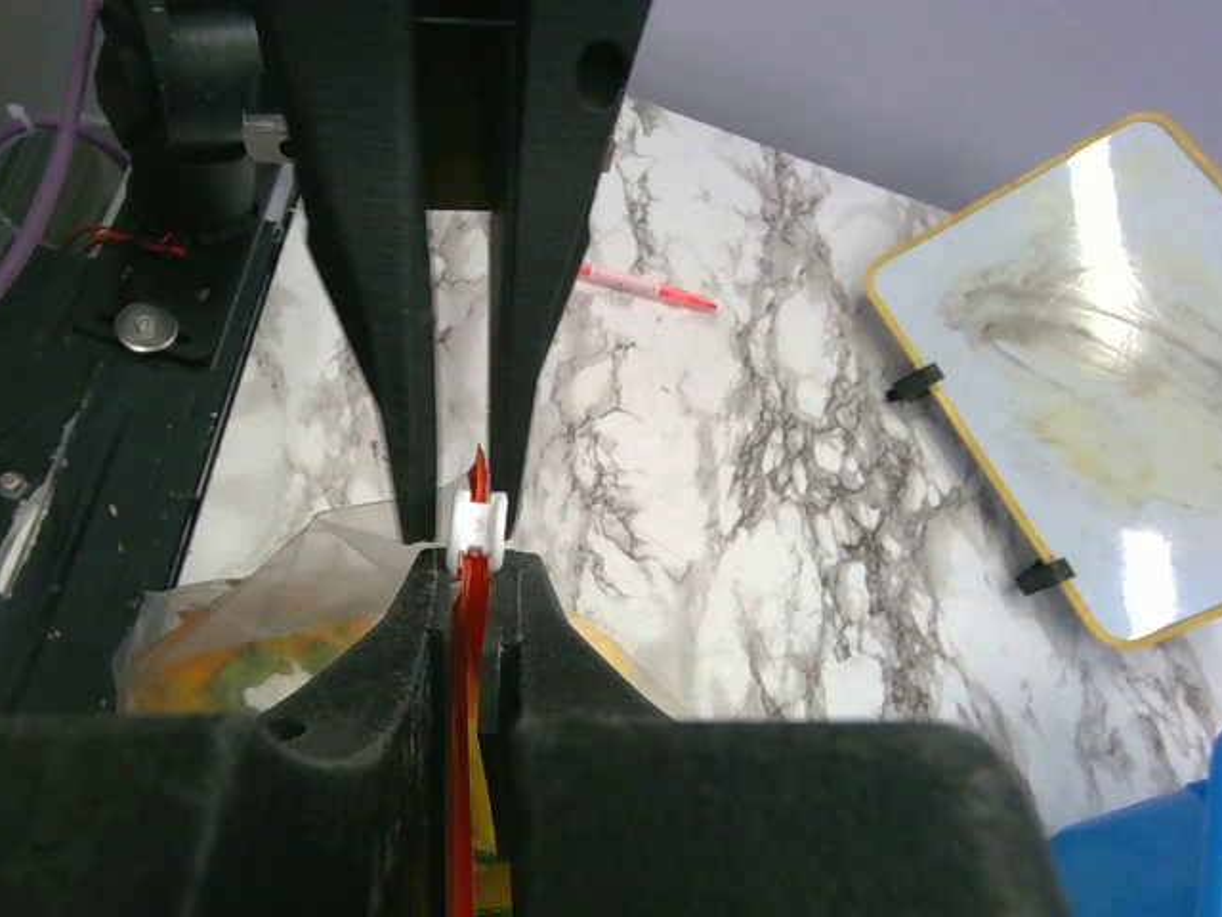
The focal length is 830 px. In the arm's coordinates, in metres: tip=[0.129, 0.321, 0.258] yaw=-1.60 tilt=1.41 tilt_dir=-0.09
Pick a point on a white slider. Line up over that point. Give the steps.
White slider: pixel (476, 512)
Spot straight below the gripper: (312, 783)
Gap right in the picture ≈ -0.004 m
Gap up in the picture ≈ 0.005 m
Picture right, in the arm's axes = (cos(yaw), sin(yaw)) = (cos(-1.60), sin(-1.60)) = (-0.029, -1.000)
Picture up, in the arm's axes = (-sin(yaw), cos(yaw)) = (1.000, -0.029)
Move = gap right × picture right + gap up × picture up = -0.004 × (-0.029, -1.000) + 0.005 × (1.000, -0.029) = (0.005, 0.004) m
Goal = tip + move = (0.129, 0.321) + (0.005, 0.004) = (0.134, 0.325) m
Length of the move = √(0.005² + 0.004²) = 0.006 m
Lined up before moving (within 0.02 m)? 0.006 < 0.02, so yes
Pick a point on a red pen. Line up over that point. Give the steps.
Red pen: pixel (650, 291)
Spot straight below the gripper: (312, 783)
Gap right in the picture ≈ 0.183 m
Gap up in the picture ≈ 0.312 m
Picture right, in the arm's axes = (cos(yaw), sin(yaw)) = (cos(-1.60), sin(-1.60)) = (-0.029, -1.000)
Picture up, in the arm's axes = (-sin(yaw), cos(yaw)) = (1.000, -0.029)
Move = gap right × picture right + gap up × picture up = 0.183 × (-0.029, -1.000) + 0.312 × (1.000, -0.029) = (0.307, -0.192) m
Goal = tip + move = (0.129, 0.321) + (0.307, -0.192) = (0.436, 0.129) m
Length of the move = √(0.307² + (-0.192)²) = 0.362 m
Lined up before moving (within 0.02 m)? 0.362 ≥ 0.02, so no
